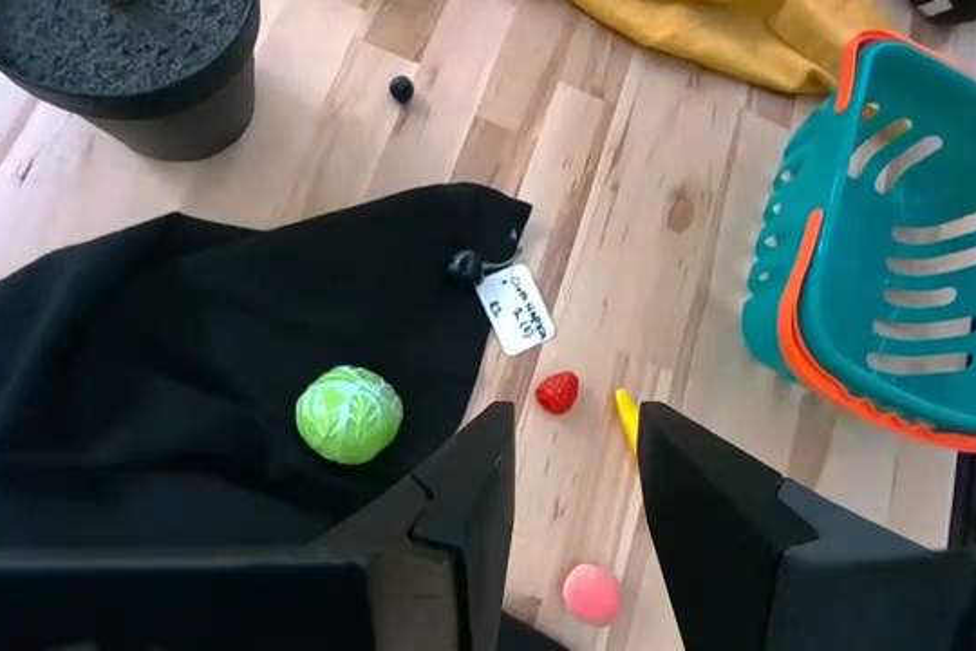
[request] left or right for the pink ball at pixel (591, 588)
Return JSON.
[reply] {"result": "right"}
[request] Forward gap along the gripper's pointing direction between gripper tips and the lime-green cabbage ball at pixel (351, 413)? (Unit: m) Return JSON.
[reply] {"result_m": 0.158}
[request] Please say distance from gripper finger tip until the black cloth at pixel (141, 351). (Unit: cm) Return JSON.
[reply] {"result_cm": 27.3}
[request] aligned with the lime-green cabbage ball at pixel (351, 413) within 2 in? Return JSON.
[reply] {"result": false}
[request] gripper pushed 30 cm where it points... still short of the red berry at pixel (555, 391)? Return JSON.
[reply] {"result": false}
